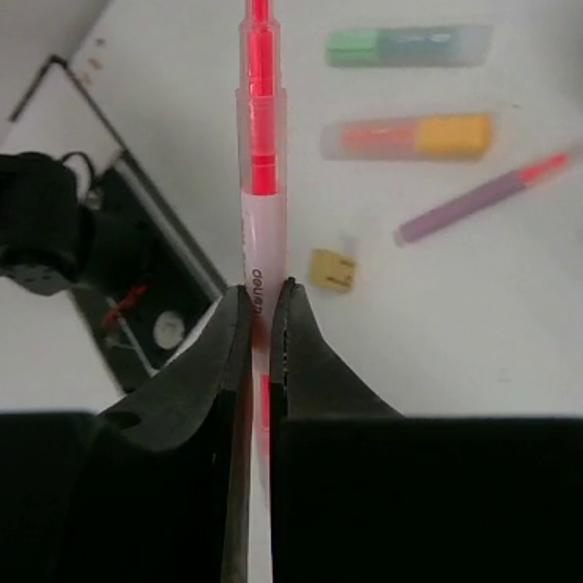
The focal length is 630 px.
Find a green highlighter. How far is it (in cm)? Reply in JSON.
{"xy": [438, 44], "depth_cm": 39.0}
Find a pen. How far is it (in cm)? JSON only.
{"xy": [260, 95], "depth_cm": 12.2}
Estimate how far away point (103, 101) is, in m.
0.618
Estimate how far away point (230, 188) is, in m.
0.480
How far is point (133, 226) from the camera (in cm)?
50.2
